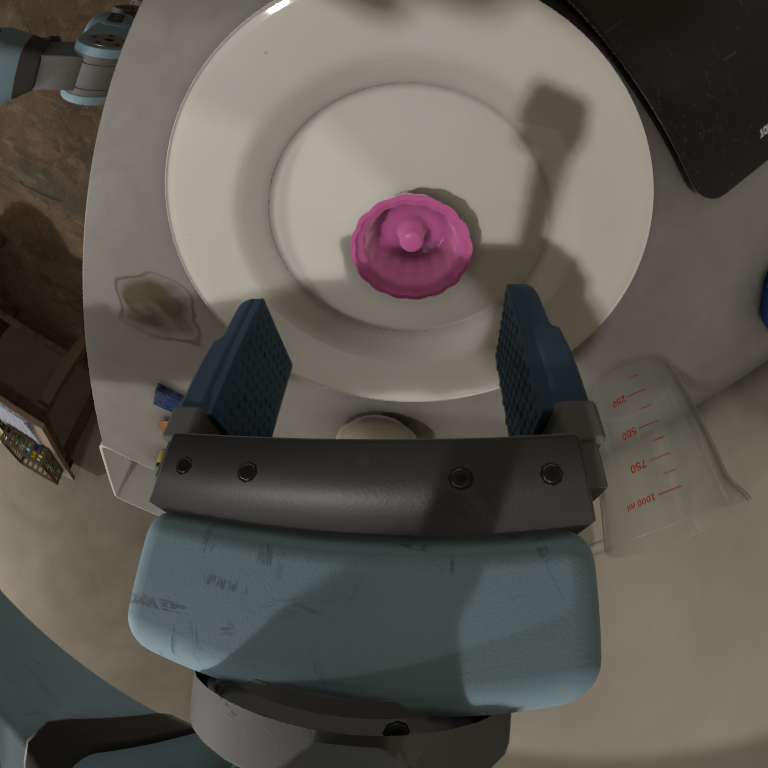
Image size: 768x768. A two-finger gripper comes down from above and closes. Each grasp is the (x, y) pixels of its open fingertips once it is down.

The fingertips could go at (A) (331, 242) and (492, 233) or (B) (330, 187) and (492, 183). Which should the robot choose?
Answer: A

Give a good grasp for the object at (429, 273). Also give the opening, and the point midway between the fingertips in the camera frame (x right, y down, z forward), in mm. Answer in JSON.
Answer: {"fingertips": [[336, 233], [485, 235]], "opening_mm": 80, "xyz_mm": [14, -80, 172]}

